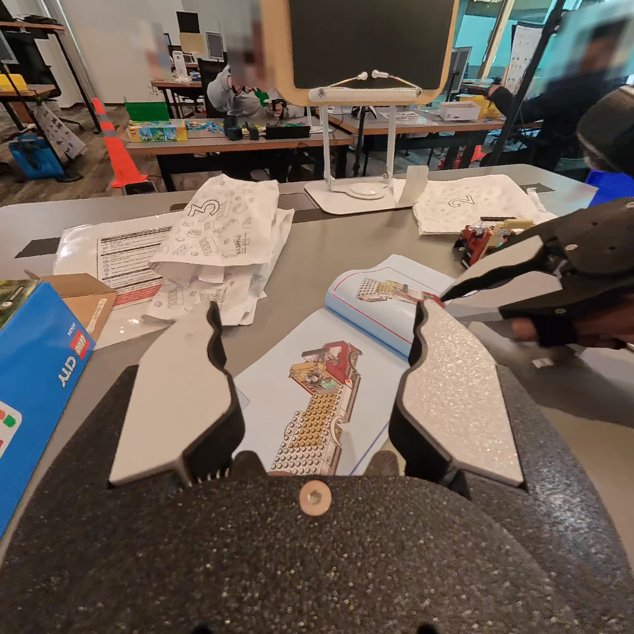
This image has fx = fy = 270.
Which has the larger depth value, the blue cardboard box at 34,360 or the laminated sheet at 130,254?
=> laminated sheet
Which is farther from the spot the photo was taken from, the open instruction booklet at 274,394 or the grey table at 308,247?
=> grey table
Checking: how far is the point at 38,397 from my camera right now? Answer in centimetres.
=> 18.6
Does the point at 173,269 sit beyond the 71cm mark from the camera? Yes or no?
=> No
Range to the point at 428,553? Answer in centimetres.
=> 4.3
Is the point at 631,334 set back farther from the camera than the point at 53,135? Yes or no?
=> No
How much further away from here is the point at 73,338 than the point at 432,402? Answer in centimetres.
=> 15.3
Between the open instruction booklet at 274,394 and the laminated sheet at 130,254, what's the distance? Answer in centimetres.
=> 30.1
